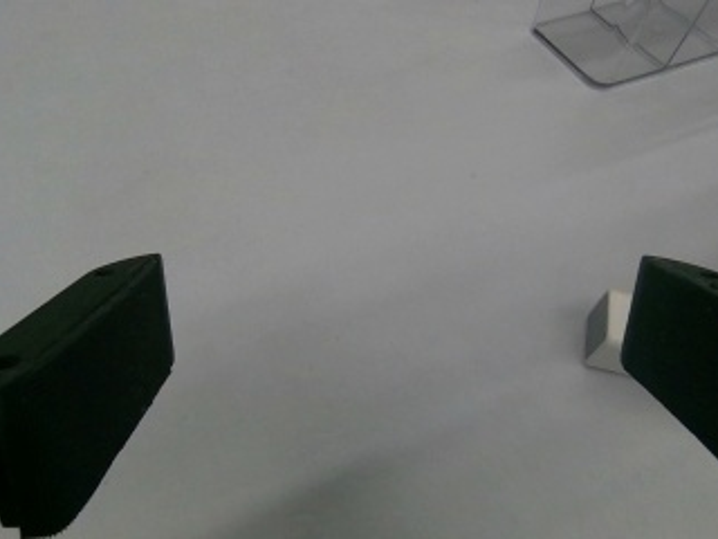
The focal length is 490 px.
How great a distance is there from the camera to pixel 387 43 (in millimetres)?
258

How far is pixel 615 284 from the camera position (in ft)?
0.585

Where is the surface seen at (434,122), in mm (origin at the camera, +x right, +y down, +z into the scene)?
(35, -68, 225)

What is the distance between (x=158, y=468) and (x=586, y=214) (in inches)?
7.07

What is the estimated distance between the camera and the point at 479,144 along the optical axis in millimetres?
217

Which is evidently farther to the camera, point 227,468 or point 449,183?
point 449,183

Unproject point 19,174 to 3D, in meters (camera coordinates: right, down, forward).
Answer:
(-0.141, -0.040, 0.203)

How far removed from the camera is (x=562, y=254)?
18.5cm

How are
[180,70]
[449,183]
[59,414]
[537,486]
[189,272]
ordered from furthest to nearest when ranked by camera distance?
[180,70] > [449,183] > [189,272] > [537,486] > [59,414]

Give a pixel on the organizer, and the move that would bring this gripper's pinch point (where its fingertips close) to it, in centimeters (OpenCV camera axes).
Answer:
[656,34], offset (13.8, -12.0, 12.9)

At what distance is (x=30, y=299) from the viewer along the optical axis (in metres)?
0.171

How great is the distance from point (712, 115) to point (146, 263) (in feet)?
0.870

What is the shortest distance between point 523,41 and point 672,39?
0.073 metres

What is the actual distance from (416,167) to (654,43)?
149 millimetres

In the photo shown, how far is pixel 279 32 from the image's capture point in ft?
0.858

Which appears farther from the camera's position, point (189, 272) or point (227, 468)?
point (189, 272)

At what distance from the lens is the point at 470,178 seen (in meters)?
0.206

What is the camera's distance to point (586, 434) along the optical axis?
14.9 cm
